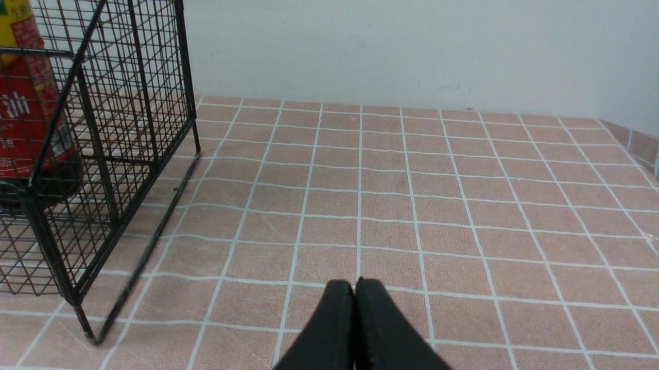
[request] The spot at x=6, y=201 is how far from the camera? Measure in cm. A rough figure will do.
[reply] 33 centimetres.
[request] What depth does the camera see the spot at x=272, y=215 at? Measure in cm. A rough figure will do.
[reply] 41 centimetres.
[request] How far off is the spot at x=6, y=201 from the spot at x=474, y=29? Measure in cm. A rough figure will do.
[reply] 48 centimetres.
